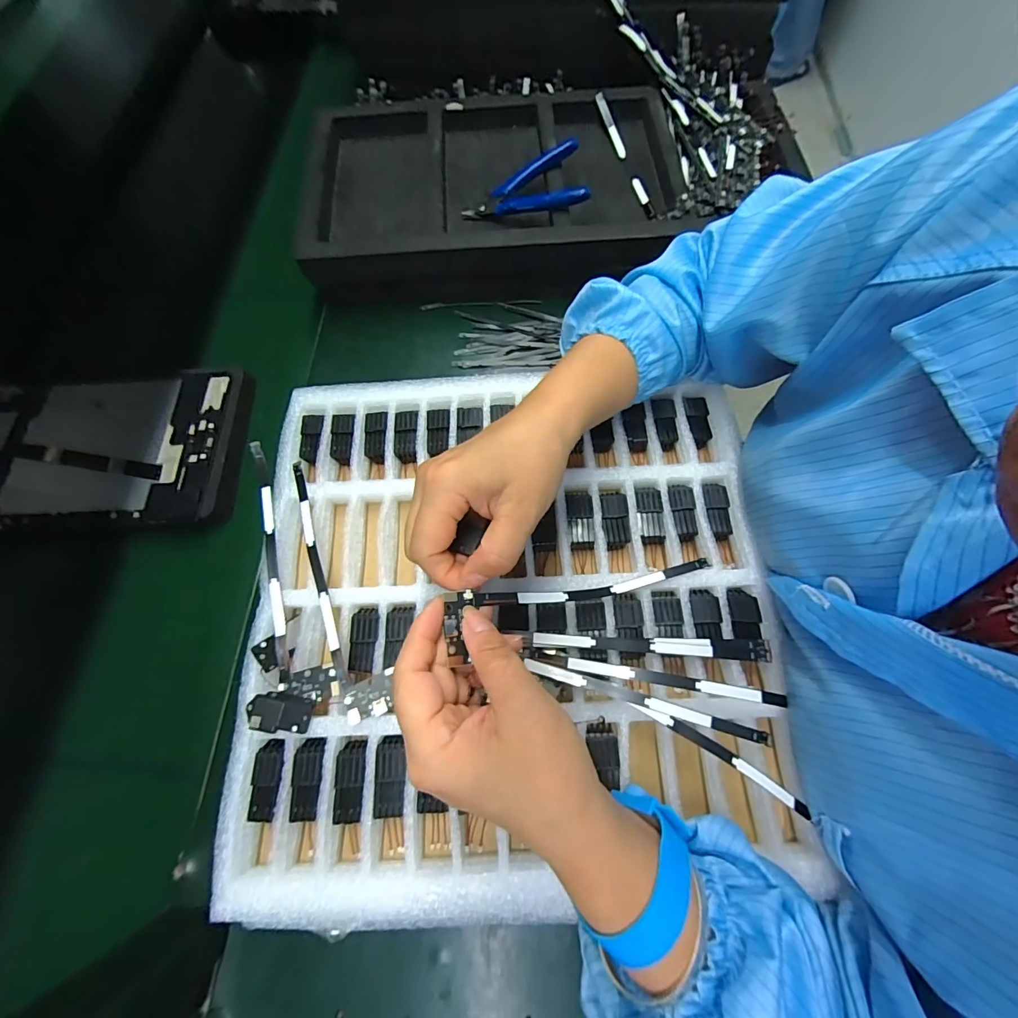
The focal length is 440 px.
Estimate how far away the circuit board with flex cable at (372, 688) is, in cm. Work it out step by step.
Opposite edges: (299, 461), (367, 718)
Actual size across the line of sight ≈ 17.6 cm
Apparent size = √((367 − 299)² + (718 − 461)²) = 266 px
Distance = focal length × actual size / apparent size = 440 × 17.6 / 266 = 29.1 cm
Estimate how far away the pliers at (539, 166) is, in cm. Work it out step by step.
Opposite edges: (462, 217), (577, 141)
Actual size across the line of sight ≈ 12.9 cm
Apparent size = √((577 − 462)² + (217 − 141)²) = 138 px
Distance = focal length × actual size / apparent size = 440 × 12.9 / 138 = 41.1 cm
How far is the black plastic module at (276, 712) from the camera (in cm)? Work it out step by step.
Opposite edges: (246, 712), (313, 712)
Actual size across the line of sight ≈ 4.1 cm
Apparent size = 313 − 246 = 67 px
Distance = focal length × actual size / apparent size = 440 × 4.1 / 67 = 26.9 cm
